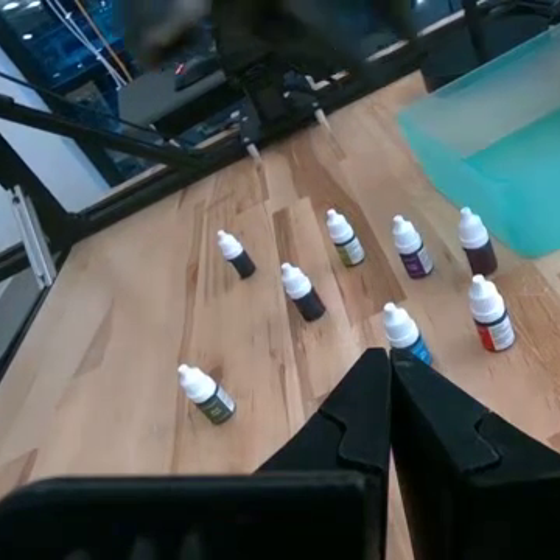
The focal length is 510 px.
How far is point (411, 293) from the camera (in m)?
0.356
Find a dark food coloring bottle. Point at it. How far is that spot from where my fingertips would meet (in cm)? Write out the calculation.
Where the fingertips would meet: pixel (393, 367), depth ~ 10.9 cm
Dark food coloring bottle: pixel (296, 282), depth ~ 36.3 cm
Ahead = object depth - fingertip depth = 36.3 - 10.9 = 25.4 cm
Right of the fingertips ~ -4.5 cm
Down from the fingertips ~ -1.8 cm
Straight-line distance = sqrt(ahead**2 + right**2 + down**2) = sqrt(25.4**2 + (-4.5)**2 + (-1.8)**2) = 25.9 cm
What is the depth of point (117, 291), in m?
0.566
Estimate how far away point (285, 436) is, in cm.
30.4
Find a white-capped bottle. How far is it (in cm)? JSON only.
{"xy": [493, 324], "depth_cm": 27.5}
